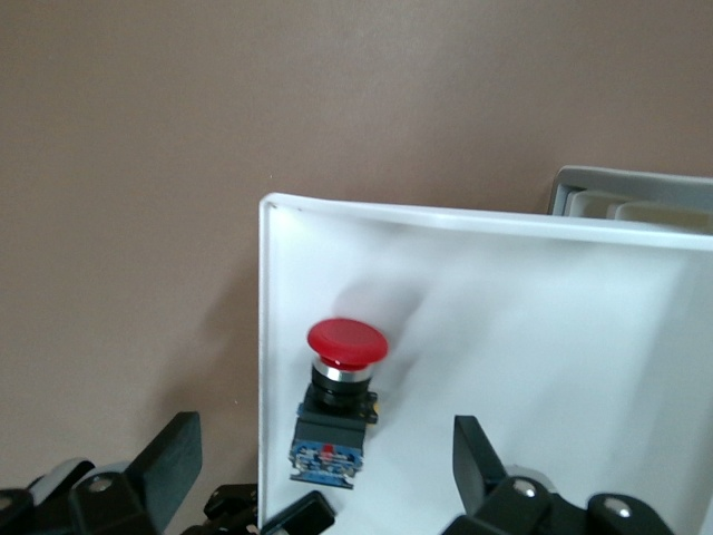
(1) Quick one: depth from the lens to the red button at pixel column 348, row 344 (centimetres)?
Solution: 21.0 centimetres
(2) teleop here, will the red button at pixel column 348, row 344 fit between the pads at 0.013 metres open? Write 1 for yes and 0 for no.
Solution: 0
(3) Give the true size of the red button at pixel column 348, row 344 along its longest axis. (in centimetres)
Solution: 3.8 centimetres
